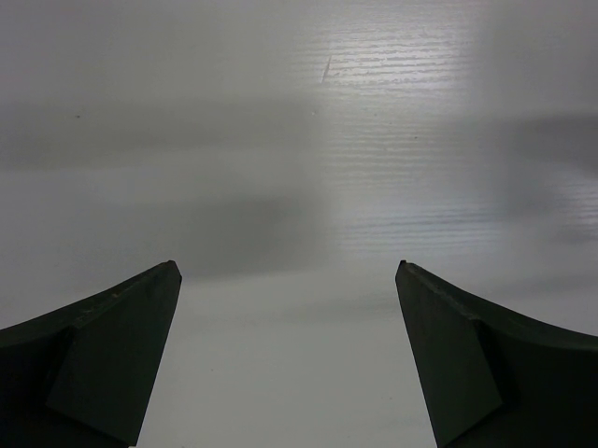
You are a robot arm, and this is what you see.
### Ranking pixel x=530, y=310 and pixel x=149, y=38 by distance from the camera, which comes out farther?
pixel x=530, y=310

### Can you tell me which is farther away, pixel x=562, y=406 or pixel x=39, y=290?
pixel x=39, y=290

### Pixel x=297, y=196 or pixel x=582, y=234: which one is nearer the camera?
pixel x=297, y=196

### What depth would a depth sensor at the camera report for pixel x=348, y=111?
approximately 19.3 cm

### Based on this photo, what's the distance between pixel x=39, y=290 and pixel x=530, y=310?
approximately 33.0 cm

